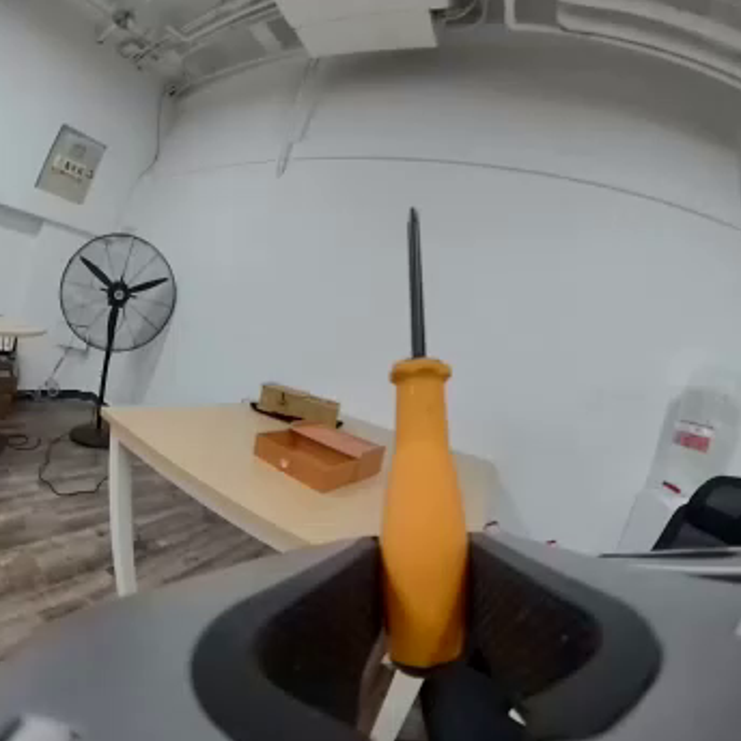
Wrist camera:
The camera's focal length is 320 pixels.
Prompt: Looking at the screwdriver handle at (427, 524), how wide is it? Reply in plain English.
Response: A gripper closing on the screwdriver handle at (427, 524) needs an opening of about 0.026 meters.

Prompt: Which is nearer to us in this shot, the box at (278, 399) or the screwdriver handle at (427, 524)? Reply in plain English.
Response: Comparing how far the box at (278, 399) and the screwdriver handle at (427, 524) are from the camera, the nearer is the screwdriver handle.

